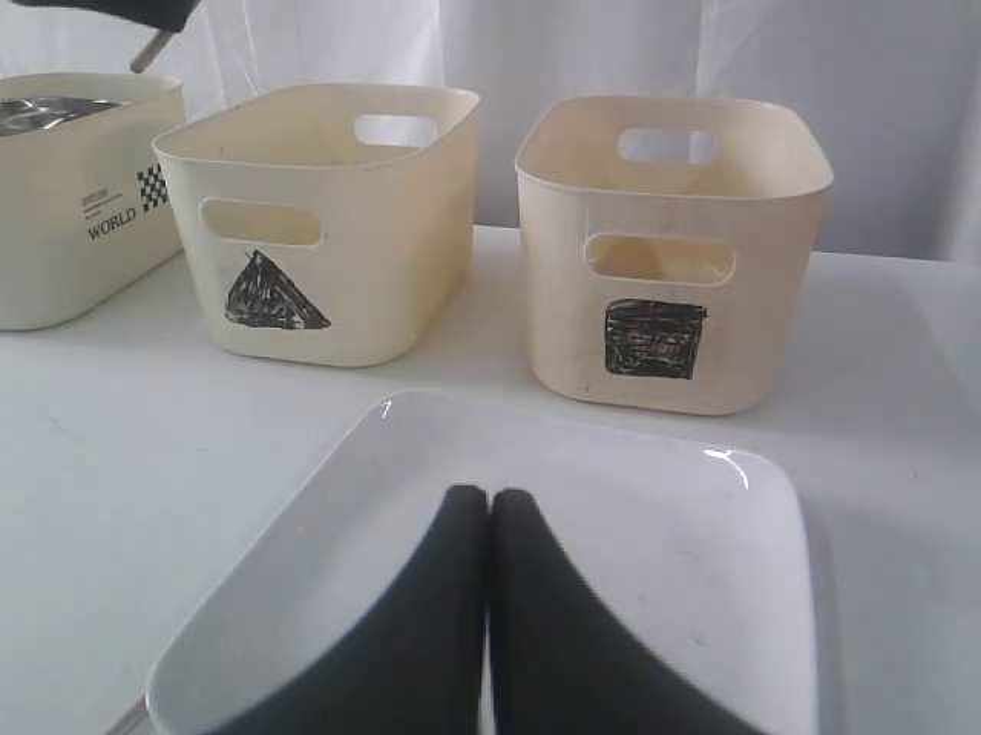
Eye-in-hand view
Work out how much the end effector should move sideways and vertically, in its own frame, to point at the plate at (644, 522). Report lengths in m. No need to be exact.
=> Right by 0.08 m; down by 0.14 m
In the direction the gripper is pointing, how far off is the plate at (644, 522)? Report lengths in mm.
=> 214 mm
